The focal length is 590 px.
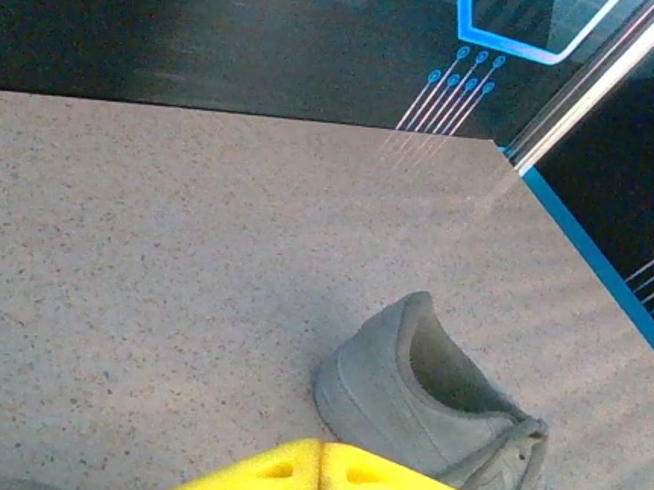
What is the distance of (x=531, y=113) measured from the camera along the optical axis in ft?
2.975

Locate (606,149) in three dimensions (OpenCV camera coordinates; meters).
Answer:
(0.410, -0.140, 0.879)

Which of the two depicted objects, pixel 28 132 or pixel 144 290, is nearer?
pixel 144 290

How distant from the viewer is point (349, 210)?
2.022ft

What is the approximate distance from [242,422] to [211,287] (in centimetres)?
11.2

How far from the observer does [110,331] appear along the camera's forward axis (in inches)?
15.36

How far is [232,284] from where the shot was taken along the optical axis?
1.546ft

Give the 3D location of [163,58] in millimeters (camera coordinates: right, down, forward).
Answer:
(-149, -168, 534)

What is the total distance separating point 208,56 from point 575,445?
50.4 centimetres

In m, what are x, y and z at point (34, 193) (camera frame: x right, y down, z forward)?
(-0.217, -0.038, 0.430)

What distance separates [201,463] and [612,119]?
30.57 inches

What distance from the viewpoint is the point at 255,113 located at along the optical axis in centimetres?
64.2

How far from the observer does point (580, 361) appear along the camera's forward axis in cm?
65.1

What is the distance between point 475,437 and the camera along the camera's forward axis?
0.370 meters

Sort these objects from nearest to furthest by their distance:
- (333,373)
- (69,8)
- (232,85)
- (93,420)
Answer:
(93,420), (333,373), (69,8), (232,85)

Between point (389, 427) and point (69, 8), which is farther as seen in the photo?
point (69, 8)

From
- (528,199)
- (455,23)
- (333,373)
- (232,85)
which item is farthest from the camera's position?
(528,199)

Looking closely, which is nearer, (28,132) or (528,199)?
(28,132)

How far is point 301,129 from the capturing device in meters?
0.668

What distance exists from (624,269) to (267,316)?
0.617m

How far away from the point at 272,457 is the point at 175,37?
50.5 centimetres

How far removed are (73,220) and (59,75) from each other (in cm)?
14.8

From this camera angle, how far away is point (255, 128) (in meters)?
0.625
